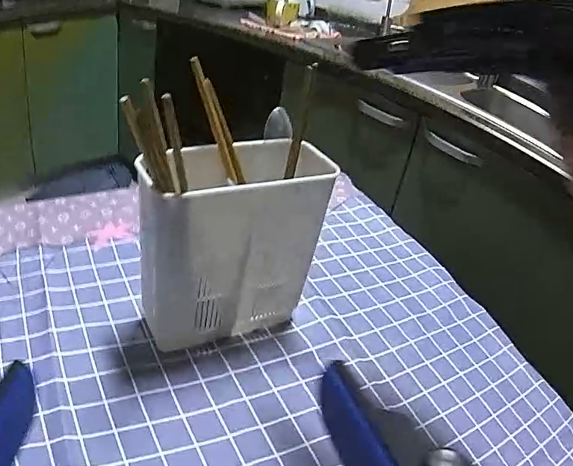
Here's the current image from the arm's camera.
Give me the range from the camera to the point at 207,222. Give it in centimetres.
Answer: 30.5
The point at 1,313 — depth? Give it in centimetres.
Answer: 36.2
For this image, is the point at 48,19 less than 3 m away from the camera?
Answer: Yep
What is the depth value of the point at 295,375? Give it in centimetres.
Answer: 38.4
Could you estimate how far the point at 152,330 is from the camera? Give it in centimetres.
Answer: 37.2
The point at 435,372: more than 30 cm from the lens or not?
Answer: Yep
